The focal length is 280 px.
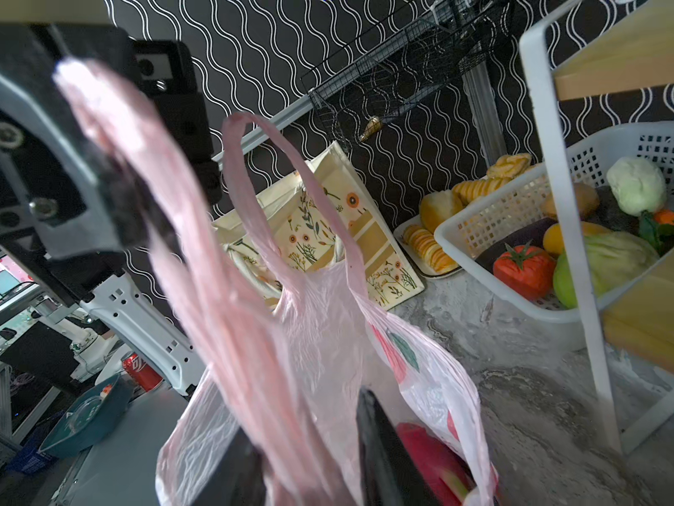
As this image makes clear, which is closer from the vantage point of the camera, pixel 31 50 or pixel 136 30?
pixel 31 50

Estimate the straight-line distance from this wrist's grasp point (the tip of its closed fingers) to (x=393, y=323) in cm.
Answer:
9.3

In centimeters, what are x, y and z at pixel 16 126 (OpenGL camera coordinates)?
(-9.3, 3.4, -7.3)

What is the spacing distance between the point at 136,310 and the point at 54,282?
0.327 ft

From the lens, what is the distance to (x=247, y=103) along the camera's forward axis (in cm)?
58.6

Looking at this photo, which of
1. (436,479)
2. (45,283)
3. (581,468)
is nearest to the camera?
(436,479)

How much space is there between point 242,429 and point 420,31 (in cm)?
74.9

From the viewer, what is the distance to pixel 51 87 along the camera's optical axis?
2.24 inches

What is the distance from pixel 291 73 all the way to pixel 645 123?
608 millimetres

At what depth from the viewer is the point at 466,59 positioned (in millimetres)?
606

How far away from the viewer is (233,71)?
56.0 cm

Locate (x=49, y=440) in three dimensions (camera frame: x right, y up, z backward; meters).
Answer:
(-0.741, -0.453, -0.675)

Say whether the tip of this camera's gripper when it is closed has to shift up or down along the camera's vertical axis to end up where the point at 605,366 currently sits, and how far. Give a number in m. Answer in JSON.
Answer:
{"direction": "down", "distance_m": 0.034}

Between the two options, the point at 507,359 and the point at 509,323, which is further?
the point at 509,323

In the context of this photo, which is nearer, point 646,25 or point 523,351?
point 646,25

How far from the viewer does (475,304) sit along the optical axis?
1.627 feet

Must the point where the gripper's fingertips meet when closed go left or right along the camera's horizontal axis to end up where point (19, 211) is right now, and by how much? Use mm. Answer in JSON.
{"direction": "left", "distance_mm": 111}

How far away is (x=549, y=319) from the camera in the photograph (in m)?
0.31

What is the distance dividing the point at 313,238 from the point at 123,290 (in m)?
0.30

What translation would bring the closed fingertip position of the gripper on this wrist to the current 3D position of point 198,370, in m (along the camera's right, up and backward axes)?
(-0.207, -0.122, -0.329)

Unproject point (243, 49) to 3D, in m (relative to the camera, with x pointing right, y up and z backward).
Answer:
(-0.193, 0.390, -0.551)

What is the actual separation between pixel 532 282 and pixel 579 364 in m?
0.10

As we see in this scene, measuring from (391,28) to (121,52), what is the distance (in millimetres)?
685

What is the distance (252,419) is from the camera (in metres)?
0.07

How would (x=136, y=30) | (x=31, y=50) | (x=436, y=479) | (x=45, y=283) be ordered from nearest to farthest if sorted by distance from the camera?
(x=31, y=50)
(x=436, y=479)
(x=45, y=283)
(x=136, y=30)

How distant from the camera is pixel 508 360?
0.40m

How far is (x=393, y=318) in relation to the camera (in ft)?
0.58
